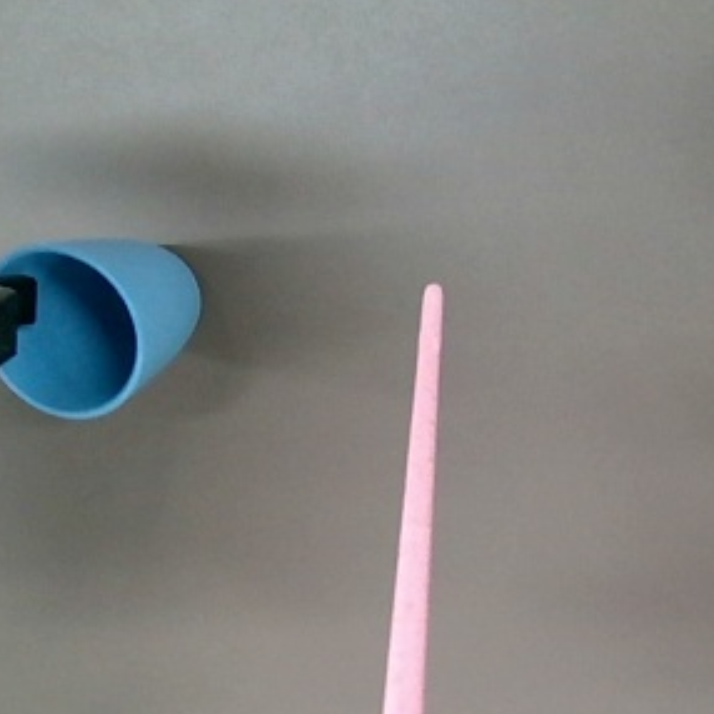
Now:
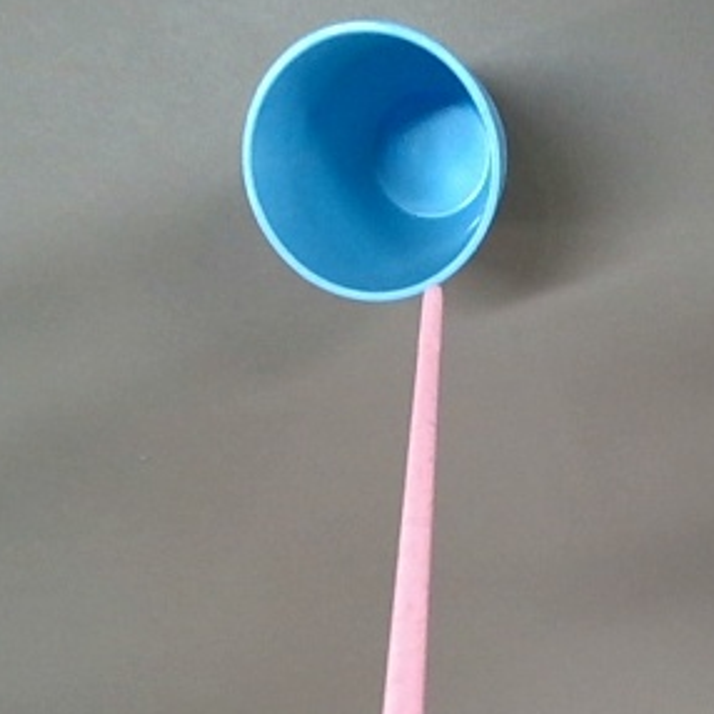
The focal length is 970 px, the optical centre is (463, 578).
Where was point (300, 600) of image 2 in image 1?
[21, 586]
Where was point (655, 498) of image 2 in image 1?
[284, 571]
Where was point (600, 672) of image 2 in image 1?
[235, 687]
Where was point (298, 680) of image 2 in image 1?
[11, 645]
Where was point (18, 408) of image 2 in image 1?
out of view
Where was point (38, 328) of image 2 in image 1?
out of view
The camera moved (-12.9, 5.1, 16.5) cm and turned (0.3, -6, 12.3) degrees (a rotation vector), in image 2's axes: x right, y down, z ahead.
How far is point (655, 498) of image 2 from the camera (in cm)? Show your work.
Same point in image 1: (284, 571)
Lens distortion: small
Corrected for the turn = (284, 571) rotated by (-0.3, 6, -12.3) degrees = (390, 603)
Disparity in x = 390 - 655 = -265 px
Pixels from centre = 390 - 463 = -73 px
Depth = (focal length * move right - pixels from centre * move ahead) / disparity = (970 * (-12.9) - (-73) * 16.5) / (-265) = (-12513 - (-1204.5)) / (-265) = -11308.5 / (-265) = 42.7 cm
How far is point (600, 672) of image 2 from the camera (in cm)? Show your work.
Same point in image 1: (235, 687)
Lens distortion: small
Corrected for the turn = (235, 687) rotated by (-0.3, 6, -12.3) degrees = (367, 725)
Disparity in x = 367 - 600 = -233 px
Pixels from centre = 367 - 463 = -96 px
Depth = (focal length * move right - pixels from centre * move ahead) / disparity = (970 * (-12.9) - (-96) * 16.5) / (-233) = (-12513 - (-1584)) / (-233) = -10929 / (-233) = 46.9 cm
